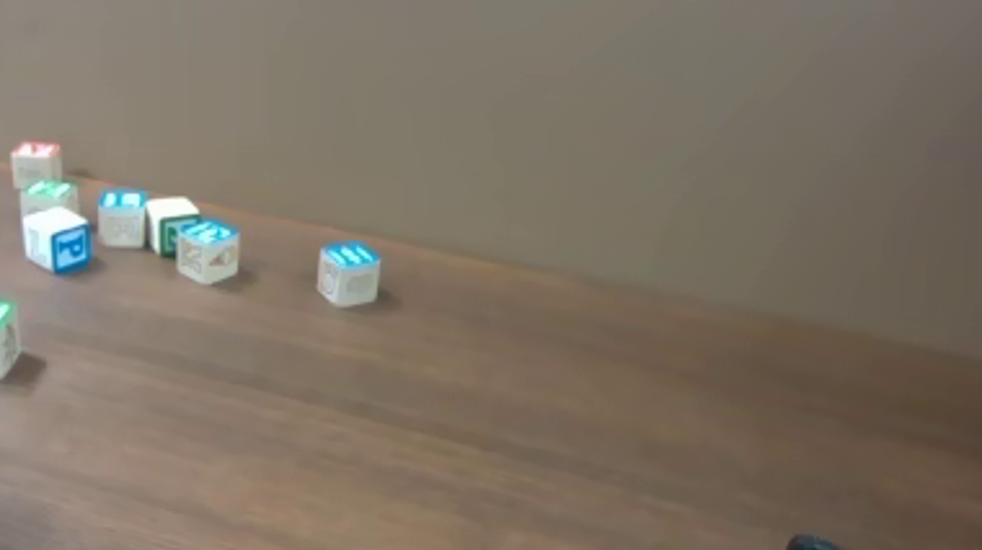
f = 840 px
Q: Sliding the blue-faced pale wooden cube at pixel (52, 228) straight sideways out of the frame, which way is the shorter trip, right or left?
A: left
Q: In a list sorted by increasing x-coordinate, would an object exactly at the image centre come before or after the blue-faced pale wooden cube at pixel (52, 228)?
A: after
